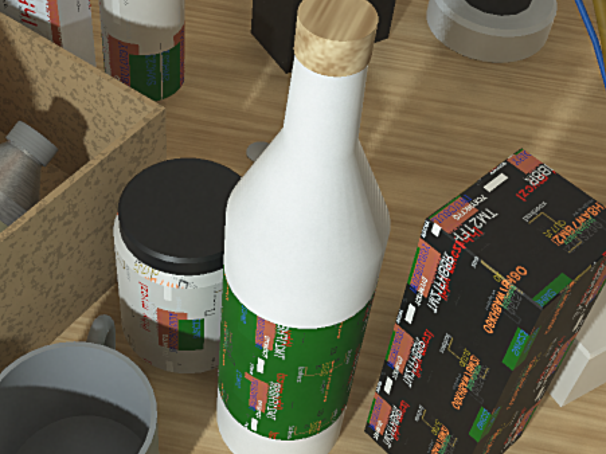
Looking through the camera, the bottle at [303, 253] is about 42.0 centimeters away.
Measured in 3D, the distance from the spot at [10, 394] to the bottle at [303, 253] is 20.0 centimeters.
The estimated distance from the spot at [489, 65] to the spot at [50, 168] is 37.1 centimeters.
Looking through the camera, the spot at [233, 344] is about 49.3 centimeters away.
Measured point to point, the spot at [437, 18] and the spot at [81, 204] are 39.3 centimeters apart.
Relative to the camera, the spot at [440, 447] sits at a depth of 53.3 centimeters.
